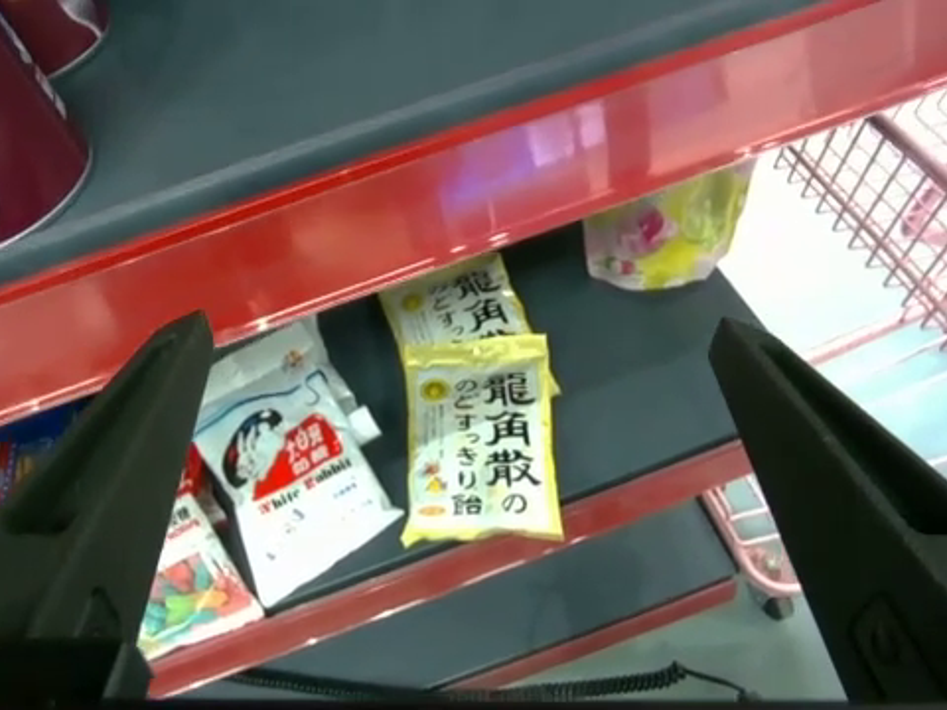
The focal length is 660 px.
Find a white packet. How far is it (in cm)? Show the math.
Location: (275, 440)
Edges: (241, 388), (333, 562)
Size in the image = √((333 − 241)² + (562 − 388)²) = 197 px
True size ≈ 17.7 cm
Distance from the camera = focal length × true size / size in the image = 660 × 17.7 / 197 = 59.3 cm
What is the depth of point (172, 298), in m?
0.201
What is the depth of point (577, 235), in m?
0.697
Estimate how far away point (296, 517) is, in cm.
55.5
